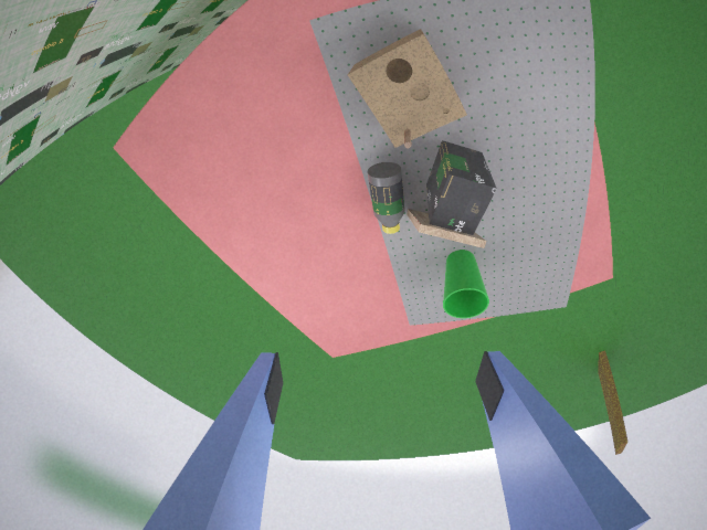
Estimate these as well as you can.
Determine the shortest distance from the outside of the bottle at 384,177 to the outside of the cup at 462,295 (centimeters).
12.3
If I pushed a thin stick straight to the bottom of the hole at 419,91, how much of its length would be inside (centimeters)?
0.5
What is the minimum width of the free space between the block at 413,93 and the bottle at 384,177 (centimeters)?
5.6
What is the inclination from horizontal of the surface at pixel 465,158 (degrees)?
90
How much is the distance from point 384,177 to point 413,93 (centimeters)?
14.1
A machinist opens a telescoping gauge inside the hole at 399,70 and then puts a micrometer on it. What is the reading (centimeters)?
3.2
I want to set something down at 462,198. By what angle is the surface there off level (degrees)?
0
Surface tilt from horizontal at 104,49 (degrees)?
90
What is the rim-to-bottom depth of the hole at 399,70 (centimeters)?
3.0
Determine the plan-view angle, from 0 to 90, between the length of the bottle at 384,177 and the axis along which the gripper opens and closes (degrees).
80
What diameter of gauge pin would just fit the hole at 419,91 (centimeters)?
2.4
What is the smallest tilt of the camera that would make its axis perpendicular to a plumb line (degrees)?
45
